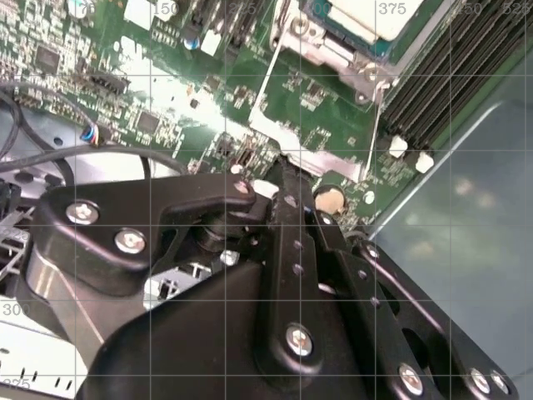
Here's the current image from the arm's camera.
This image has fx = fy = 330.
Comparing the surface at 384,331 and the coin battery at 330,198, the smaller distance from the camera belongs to the surface at 384,331.
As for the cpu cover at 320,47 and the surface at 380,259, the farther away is the cpu cover at 320,47.
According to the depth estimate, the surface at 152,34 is 16.7 cm from the camera.
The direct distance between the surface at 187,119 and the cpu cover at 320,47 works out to 8.4 cm.
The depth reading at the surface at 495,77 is 18.0 cm.
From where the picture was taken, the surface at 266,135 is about 19.5 cm away.
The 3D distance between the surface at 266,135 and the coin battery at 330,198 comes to 5.9 cm.
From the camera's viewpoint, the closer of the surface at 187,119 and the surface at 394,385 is the surface at 394,385.
